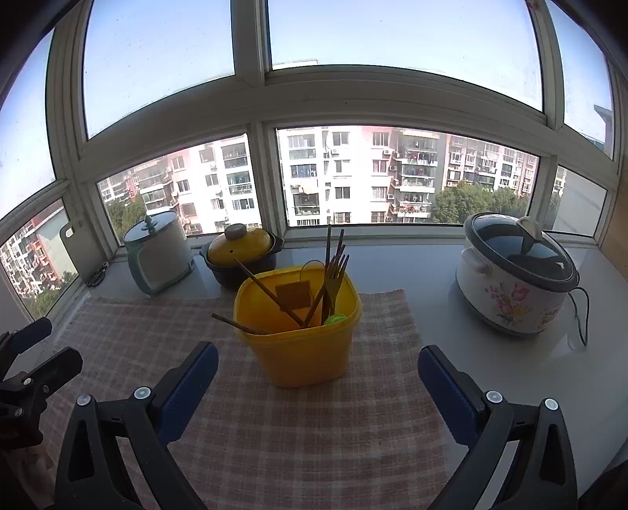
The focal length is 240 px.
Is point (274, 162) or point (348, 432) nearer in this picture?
point (348, 432)

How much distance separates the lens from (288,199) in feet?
2.083

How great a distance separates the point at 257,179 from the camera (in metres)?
0.559

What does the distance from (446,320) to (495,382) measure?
15.6 cm

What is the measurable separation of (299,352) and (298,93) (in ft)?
1.616

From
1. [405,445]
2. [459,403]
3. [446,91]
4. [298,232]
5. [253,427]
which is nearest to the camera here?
[459,403]

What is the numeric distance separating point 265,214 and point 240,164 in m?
0.153

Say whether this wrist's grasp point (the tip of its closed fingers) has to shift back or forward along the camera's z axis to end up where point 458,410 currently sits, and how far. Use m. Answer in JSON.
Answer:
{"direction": "back", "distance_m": 0.062}

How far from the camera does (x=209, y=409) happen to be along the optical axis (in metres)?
0.296

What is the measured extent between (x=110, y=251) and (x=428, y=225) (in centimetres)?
113.4

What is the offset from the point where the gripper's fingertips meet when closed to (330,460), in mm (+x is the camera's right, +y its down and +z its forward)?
(17, 198, 107)

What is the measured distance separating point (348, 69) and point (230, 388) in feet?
2.256

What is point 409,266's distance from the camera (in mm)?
547

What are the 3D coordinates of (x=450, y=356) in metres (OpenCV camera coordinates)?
(0.222, 0.139, 0.340)

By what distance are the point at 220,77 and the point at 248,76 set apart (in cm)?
7.6

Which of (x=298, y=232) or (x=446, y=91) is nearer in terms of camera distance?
(x=446, y=91)

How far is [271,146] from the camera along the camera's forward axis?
517 mm

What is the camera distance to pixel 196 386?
85mm

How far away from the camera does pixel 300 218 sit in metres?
0.670

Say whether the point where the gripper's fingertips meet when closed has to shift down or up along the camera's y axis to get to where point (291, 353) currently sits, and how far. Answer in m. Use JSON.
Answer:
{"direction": "down", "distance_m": 0.053}

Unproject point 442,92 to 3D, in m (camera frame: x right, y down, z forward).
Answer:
(0.286, -0.408, 0.374)

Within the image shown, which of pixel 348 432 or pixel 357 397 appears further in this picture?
pixel 357 397

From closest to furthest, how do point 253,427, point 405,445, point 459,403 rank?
point 459,403
point 405,445
point 253,427

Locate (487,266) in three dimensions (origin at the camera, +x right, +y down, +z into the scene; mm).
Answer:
(281, -11, 325)

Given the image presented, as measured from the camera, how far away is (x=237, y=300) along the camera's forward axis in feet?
0.925

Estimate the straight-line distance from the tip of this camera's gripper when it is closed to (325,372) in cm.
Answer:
20.5

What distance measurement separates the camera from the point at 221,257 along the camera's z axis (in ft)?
1.545
